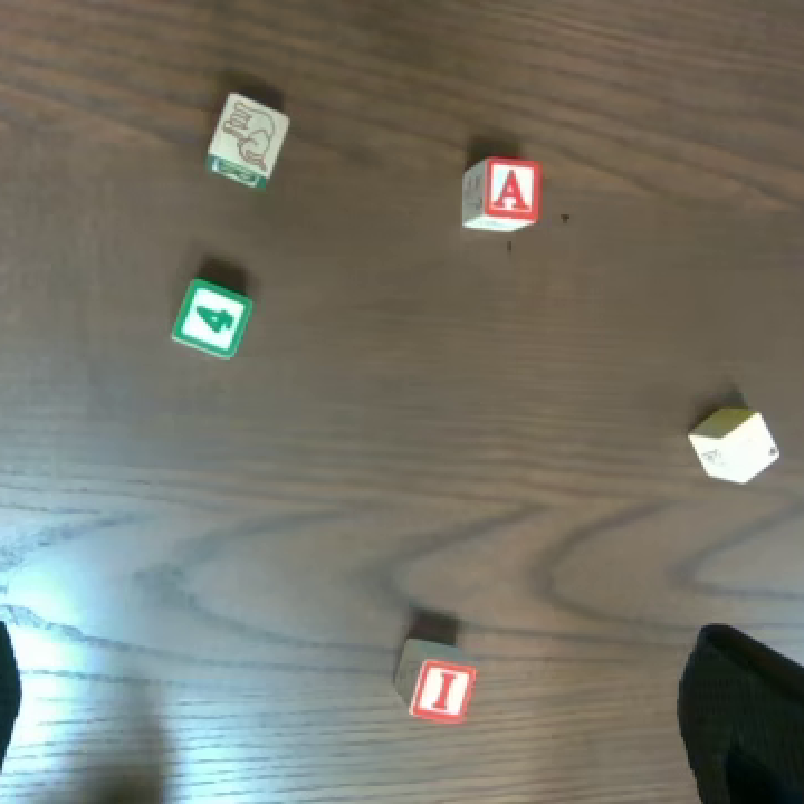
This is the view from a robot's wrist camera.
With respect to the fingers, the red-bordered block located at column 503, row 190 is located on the right.
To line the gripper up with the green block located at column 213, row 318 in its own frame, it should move 59 mm left and 40 mm down.
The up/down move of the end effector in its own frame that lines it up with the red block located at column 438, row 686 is 222 mm down.
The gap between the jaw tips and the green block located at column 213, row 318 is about 256 mm.
